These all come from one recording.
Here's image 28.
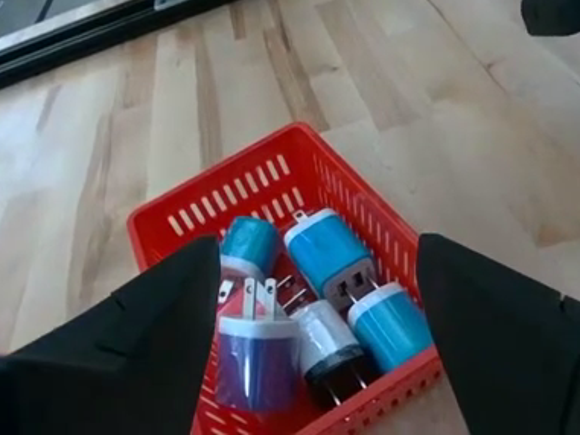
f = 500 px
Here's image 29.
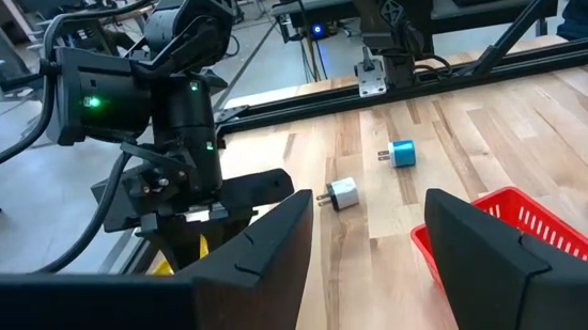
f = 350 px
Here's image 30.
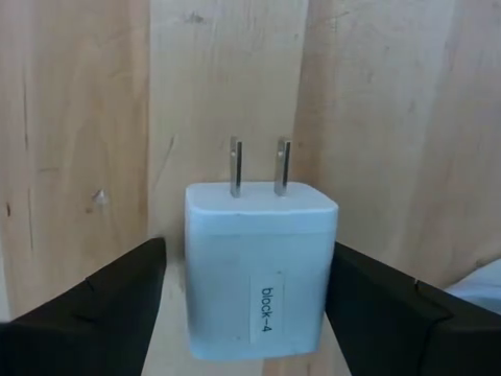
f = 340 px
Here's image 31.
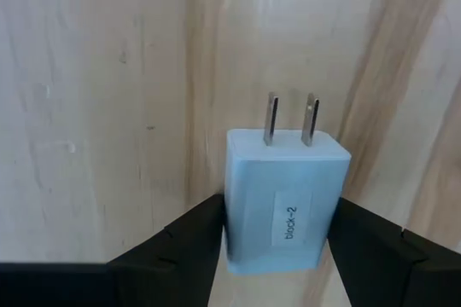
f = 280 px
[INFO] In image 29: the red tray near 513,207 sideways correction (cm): 15 to the right
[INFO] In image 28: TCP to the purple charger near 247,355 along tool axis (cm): 6
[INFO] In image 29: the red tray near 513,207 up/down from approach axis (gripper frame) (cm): 11 down
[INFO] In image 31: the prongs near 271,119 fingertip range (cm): 4
